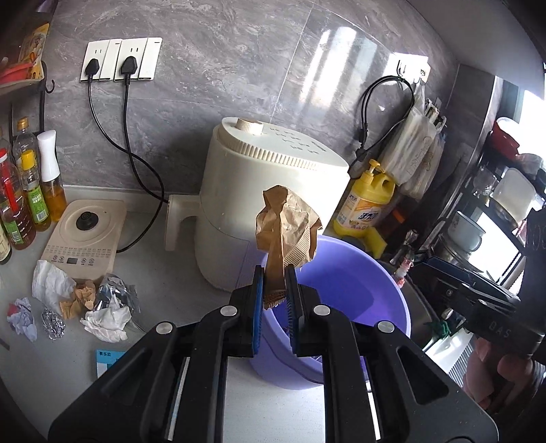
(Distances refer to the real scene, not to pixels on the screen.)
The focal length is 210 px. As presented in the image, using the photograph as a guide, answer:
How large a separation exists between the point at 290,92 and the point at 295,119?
2.43 inches

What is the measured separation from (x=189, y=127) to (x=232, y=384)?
1.470 feet

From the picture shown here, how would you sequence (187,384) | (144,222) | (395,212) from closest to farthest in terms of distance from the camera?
(187,384) → (144,222) → (395,212)

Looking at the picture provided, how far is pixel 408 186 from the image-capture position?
53.8 cm

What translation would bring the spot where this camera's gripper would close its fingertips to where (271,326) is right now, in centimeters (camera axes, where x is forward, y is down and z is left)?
(1.8, 5.0, 0.0)

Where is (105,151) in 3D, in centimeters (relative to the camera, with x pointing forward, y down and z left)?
(32.5, -14.3, 35.5)

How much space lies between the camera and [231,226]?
0.846 ft

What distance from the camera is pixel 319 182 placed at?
24.7 centimetres

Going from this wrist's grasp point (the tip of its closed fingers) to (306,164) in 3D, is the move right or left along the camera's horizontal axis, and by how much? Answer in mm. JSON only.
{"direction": "right", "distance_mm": 38}

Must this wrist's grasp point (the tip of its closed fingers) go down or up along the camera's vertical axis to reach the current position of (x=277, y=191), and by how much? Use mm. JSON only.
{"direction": "up", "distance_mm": 53}

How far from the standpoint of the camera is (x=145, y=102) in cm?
30.2

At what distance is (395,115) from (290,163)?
0.463 metres

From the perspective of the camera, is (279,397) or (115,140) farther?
(115,140)

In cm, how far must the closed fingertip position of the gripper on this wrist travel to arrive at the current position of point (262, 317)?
5.4

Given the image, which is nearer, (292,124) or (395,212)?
(292,124)

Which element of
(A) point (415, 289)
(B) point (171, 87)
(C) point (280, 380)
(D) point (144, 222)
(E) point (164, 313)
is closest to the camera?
(C) point (280, 380)

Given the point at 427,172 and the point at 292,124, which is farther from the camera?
the point at 427,172

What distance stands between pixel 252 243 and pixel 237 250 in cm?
2.5

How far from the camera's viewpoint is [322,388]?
0.773 feet

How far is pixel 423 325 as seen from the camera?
0.399m

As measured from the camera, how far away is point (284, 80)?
35.8 cm

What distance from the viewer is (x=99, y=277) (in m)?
0.237

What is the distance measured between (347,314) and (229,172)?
27.0cm

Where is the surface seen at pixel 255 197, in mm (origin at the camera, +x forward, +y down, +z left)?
(236, -24, 20)

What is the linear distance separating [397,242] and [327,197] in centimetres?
48.2

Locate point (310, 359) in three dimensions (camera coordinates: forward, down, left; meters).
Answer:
(0.132, 0.107, -0.029)

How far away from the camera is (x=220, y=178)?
0.241 metres
